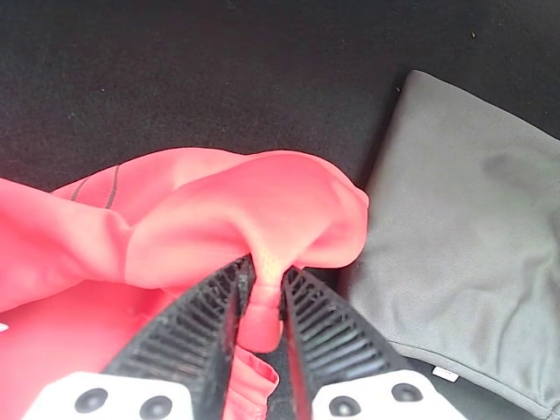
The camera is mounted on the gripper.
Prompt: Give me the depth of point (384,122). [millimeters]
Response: Somewhere near 244mm.

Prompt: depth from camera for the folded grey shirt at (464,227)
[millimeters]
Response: Roughly 222mm.

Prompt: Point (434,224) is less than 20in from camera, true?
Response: Yes

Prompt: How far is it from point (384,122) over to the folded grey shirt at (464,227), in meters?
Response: The distance is about 0.077m.

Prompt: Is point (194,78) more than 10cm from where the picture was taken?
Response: Yes

